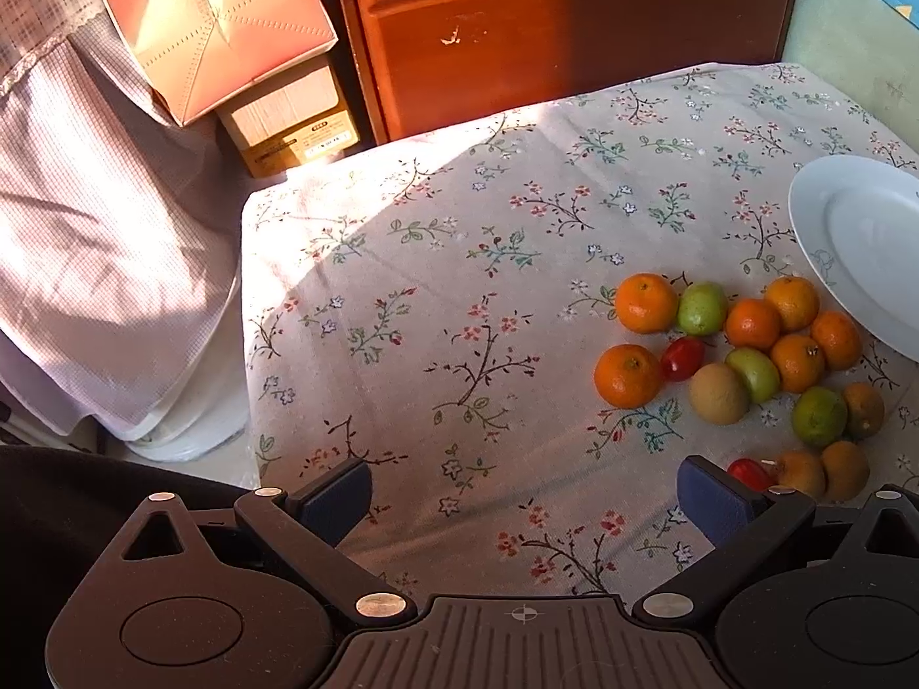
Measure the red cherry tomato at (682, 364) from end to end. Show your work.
Physical size ≈ 2.1 cm
Endpoints: (682, 336), (682, 380)
Apparent size = 380 - 336 = 44 px
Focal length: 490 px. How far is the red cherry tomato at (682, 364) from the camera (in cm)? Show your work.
Distance from the camera = focal length · physical size / apparent size = 490 · 2.1 / 44 = 23.4 cm
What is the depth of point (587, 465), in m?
0.22
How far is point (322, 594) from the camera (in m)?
0.06
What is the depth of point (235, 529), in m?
0.08
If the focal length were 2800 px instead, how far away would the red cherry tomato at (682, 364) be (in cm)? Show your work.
Distance from the camera = focal length · physical size / apparent size = 2800 · 2.1 / 44 = 133.6 cm
